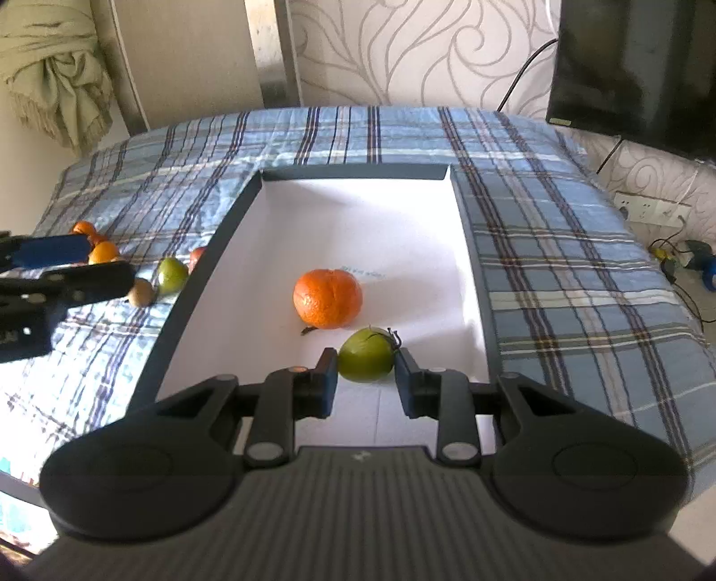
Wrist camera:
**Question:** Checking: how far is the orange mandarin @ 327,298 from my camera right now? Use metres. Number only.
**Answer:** 0.182

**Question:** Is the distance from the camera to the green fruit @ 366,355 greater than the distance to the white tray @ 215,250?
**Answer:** no

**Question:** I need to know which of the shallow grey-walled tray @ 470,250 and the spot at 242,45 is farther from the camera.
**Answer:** spot at 242,45

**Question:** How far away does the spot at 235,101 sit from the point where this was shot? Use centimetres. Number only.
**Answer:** 52.1

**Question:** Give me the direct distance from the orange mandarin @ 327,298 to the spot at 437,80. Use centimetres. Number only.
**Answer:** 52.7

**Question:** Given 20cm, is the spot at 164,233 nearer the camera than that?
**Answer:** no

